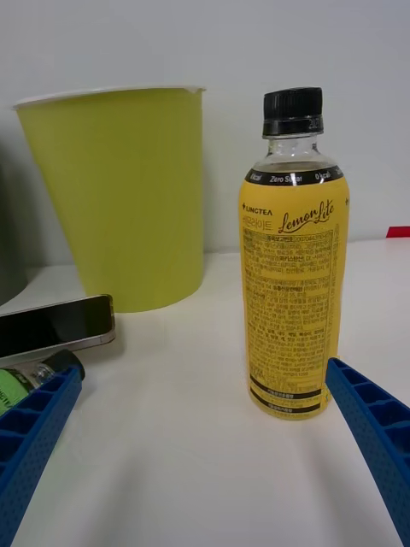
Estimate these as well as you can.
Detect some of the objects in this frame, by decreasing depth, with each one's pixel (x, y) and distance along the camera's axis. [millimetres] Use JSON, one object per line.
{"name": "green bucket", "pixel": [120, 169], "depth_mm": 315}
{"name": "black smartphone", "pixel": [31, 334], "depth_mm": 298}
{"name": "small green bottle", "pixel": [16, 382], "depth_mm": 211}
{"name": "yellow tea bottle", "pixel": [294, 202], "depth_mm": 168}

